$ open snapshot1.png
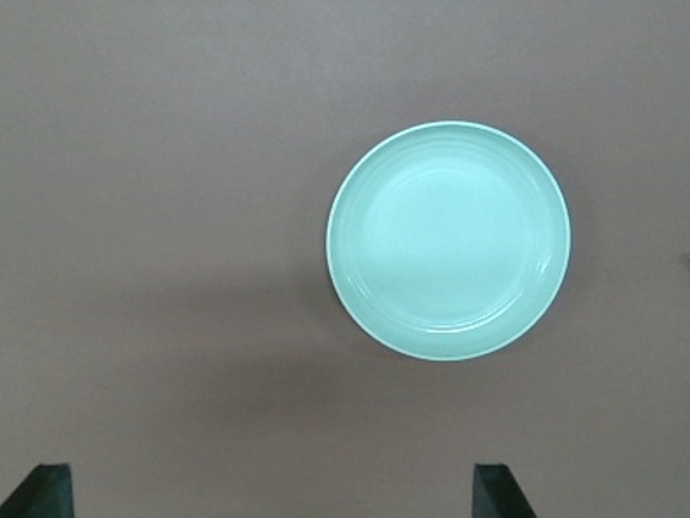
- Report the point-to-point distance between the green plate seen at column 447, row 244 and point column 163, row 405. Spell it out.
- Twenty-eight centimetres
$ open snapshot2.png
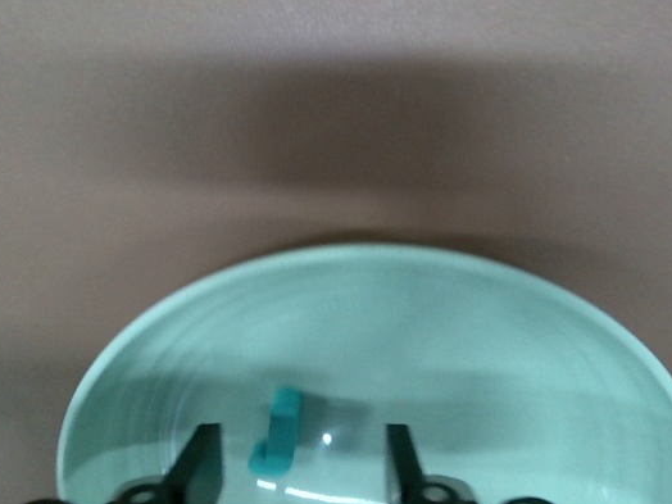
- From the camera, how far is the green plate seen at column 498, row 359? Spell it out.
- Fifteen centimetres
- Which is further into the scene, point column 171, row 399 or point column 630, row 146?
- Point column 171, row 399
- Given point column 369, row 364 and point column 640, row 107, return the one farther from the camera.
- Point column 369, row 364
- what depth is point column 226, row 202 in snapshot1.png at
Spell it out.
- Fifty-seven centimetres
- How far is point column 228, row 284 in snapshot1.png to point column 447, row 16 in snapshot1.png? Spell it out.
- Twenty-nine centimetres
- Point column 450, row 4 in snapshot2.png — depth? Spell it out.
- Twelve centimetres
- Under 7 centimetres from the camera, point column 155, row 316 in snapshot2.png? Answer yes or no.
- No
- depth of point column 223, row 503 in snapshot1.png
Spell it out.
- Sixty-two centimetres
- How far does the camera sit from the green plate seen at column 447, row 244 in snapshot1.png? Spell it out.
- Fifty-eight centimetres
